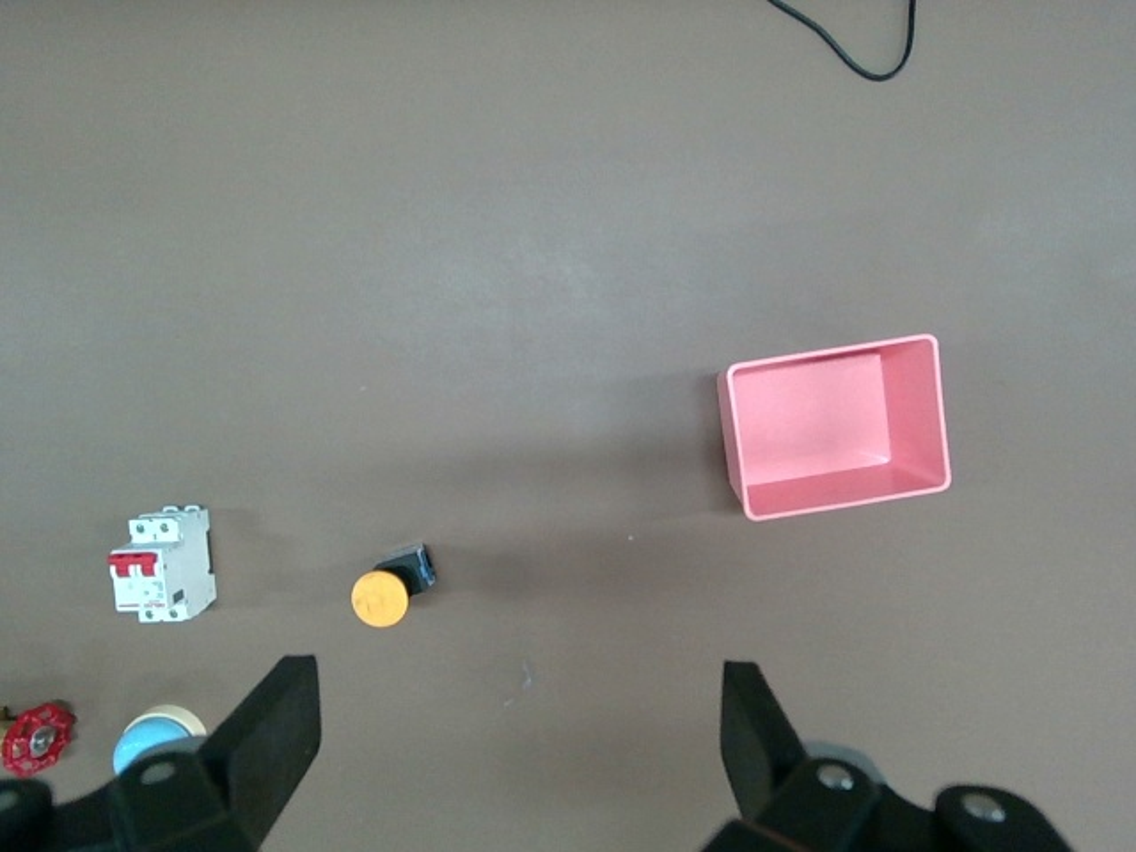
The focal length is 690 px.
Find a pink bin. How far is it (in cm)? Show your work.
Position in the image: (829, 426)
Endpoints: (823, 349), (848, 504)
Size in the image = √((848 − 823)² + (504 − 349)²) = 157 px
Real size ≈ 12.2 cm
Depth = focal length × real size ÷ size in the image = 690 × 12.2 ÷ 157 = 53.6 cm
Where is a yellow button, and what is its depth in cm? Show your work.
Position in the image: (380, 599)
Endpoints: (359, 579), (400, 619)
Size in the image = √((400 − 359)² + (619 − 579)²) = 57 px
Real size ≈ 3.9 cm
Depth = focal length × real size ÷ size in the image = 690 × 3.9 ÷ 57 = 47.2 cm
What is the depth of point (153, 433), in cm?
53.0
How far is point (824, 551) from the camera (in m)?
0.547
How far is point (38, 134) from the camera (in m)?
0.505
